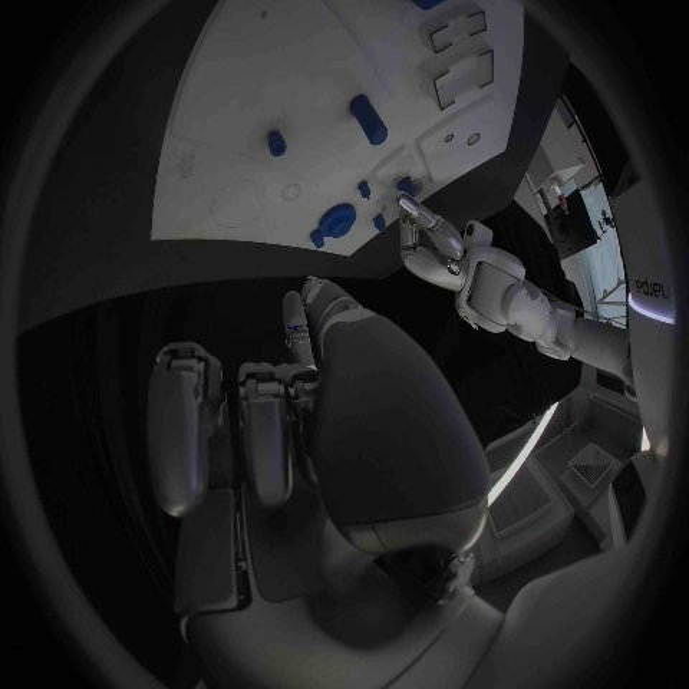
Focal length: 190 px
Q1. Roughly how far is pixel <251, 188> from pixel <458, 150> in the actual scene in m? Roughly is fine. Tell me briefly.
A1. The distance separating pixel <251, 188> and pixel <458, 150> is roughly 0.28 meters.

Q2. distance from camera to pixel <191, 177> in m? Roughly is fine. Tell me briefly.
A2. Pixel <191, 177> lies at roughly 0.11 meters from the camera.

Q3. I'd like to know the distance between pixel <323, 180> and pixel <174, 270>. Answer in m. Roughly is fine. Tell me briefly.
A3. The estimated distance from pixel <174, 270> to pixel <323, 180> is 0.22 meters.

